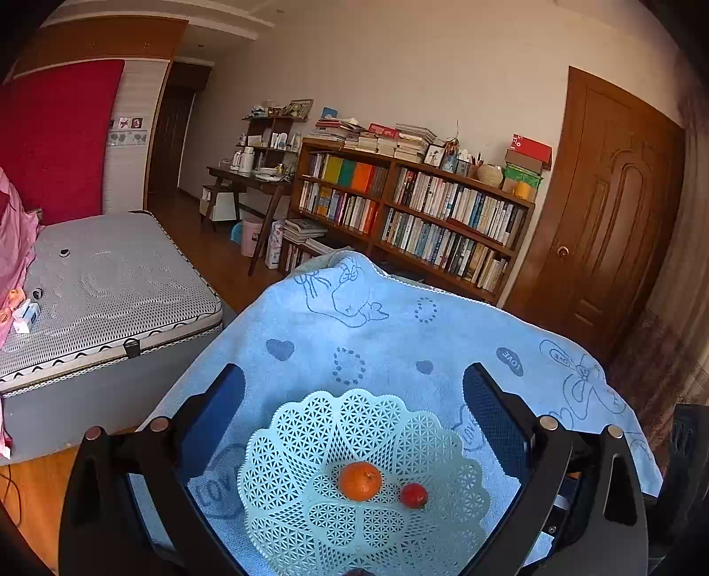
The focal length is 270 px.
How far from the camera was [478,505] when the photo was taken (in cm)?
16.8

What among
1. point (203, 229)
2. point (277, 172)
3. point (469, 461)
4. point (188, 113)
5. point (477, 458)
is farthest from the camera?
point (188, 113)

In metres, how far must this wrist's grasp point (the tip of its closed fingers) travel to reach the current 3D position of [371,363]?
0.26

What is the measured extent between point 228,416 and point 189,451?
0.03 m

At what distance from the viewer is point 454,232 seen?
139.8 centimetres

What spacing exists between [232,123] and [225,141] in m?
0.27

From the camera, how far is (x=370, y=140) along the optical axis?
1.51 meters

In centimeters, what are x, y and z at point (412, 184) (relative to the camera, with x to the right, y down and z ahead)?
(35.6, -62.1, 148.8)

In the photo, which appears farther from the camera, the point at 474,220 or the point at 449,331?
the point at 474,220

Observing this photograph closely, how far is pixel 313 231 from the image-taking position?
2019mm

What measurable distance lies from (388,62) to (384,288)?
6.359ft

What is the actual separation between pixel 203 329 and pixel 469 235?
51.89 inches

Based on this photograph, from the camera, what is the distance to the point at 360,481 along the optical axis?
0.19 metres

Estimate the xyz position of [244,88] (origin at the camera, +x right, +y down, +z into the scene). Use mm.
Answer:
(-1405, -2640, 2652)

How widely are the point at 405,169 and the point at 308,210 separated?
843 mm

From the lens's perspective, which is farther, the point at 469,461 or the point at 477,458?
the point at 477,458

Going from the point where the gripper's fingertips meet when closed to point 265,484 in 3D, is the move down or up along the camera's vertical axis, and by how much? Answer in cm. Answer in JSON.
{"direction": "down", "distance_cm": 12.3}

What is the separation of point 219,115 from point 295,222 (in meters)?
2.82

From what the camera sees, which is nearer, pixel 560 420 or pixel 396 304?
pixel 560 420

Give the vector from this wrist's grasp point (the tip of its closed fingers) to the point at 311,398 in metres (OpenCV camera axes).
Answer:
(-0.037, 0.067, 0.111)

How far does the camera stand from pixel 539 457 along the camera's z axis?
0.05 meters

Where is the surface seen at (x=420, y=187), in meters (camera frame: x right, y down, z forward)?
(0.397, -0.592, 1.465)

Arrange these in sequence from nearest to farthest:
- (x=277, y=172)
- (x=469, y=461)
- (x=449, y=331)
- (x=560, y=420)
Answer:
(x=469, y=461)
(x=560, y=420)
(x=449, y=331)
(x=277, y=172)

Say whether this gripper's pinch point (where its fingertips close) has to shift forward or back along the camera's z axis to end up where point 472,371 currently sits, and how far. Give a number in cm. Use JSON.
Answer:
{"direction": "back", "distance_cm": 2.9}

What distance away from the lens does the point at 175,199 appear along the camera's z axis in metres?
3.66

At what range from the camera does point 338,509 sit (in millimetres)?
187

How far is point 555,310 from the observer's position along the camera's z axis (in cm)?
124.8
